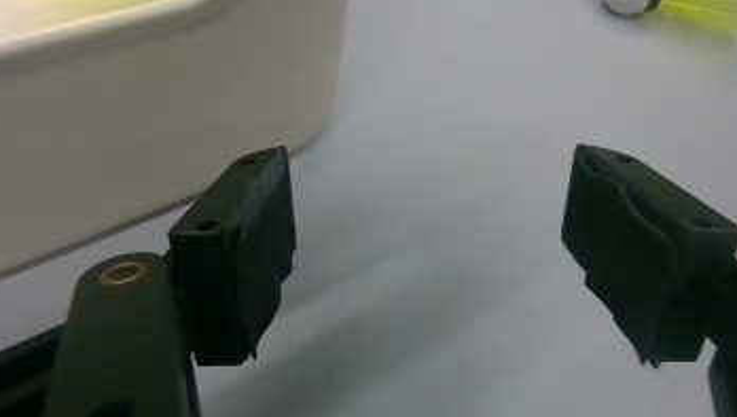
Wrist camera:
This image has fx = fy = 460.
### Please estimate how far point <85, 295> lies from point <22, 183>. Use centimetres.
6.4cm

### Which has the larger distance to the camera, point <384, 246> or point <85, 295>?
point <384, 246>

### What depth would a depth sensor at the camera report for point <22, 183> in centimetres?
11.5cm

